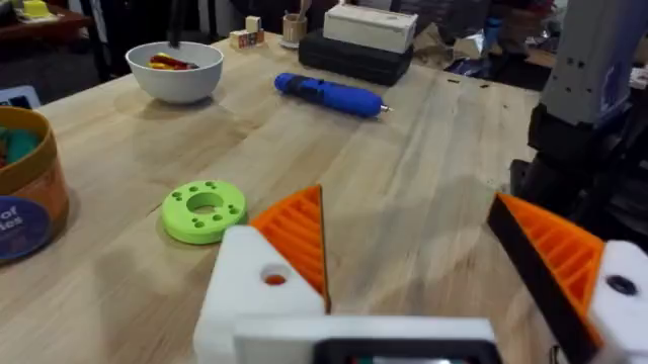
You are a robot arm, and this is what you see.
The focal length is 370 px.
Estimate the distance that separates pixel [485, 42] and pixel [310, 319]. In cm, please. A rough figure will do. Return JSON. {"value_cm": 153}
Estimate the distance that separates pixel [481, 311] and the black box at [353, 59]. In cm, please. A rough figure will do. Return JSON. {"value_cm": 59}
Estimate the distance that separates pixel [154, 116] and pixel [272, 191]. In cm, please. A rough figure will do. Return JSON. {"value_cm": 27}
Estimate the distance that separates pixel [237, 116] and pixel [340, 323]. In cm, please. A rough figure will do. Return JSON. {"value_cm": 55}
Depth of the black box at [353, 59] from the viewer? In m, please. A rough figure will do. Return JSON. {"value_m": 0.79}
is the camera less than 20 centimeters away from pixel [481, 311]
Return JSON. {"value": false}
